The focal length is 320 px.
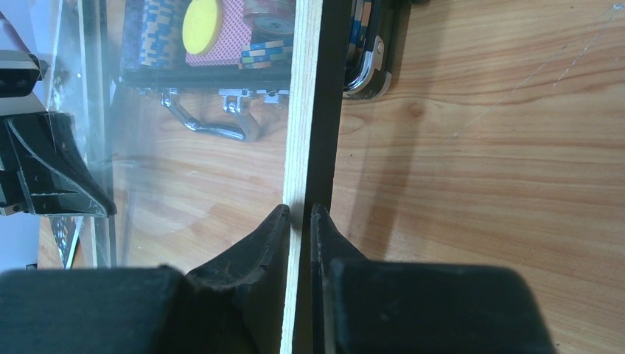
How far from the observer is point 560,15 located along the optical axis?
129 mm

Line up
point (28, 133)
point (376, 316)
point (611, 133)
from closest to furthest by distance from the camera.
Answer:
point (376, 316)
point (611, 133)
point (28, 133)

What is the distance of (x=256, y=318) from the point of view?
0.232 ft

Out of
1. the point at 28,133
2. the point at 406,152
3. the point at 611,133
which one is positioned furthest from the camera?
the point at 28,133

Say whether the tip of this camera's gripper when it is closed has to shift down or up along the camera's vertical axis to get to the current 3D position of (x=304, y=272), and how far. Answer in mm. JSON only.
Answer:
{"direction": "down", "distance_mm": 30}

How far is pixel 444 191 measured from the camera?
157 mm

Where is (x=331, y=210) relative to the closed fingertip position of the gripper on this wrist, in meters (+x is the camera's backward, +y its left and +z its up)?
(-0.050, -0.020, -0.004)

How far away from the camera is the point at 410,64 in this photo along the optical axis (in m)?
0.169

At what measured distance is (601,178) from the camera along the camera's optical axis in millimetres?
120

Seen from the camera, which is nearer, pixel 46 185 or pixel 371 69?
pixel 371 69

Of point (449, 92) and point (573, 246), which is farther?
point (449, 92)

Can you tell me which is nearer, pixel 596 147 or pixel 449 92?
pixel 596 147

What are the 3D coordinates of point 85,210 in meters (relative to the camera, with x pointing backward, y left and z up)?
(-0.321, 0.229, -0.036)

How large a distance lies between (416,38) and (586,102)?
81 mm

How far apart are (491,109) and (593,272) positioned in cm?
7.6

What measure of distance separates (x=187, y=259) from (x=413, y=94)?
0.841 feet

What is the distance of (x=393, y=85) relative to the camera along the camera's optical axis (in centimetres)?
17.5

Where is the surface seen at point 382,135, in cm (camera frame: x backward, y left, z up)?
(-17.8, -4.1, 2.2)

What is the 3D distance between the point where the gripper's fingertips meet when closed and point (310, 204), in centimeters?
0.8

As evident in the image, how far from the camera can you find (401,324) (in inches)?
1.19

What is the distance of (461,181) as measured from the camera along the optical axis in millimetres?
152

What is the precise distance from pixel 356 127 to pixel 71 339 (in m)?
0.173

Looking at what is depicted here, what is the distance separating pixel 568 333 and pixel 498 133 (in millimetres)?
86

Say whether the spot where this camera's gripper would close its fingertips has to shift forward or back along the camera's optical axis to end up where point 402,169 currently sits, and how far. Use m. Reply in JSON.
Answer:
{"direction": "forward", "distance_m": 0.022}

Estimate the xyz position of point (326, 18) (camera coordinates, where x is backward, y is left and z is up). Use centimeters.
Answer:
(-13.3, -0.7, 6.6)

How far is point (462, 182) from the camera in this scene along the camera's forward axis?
0.151 metres

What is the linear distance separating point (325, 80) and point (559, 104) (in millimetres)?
97
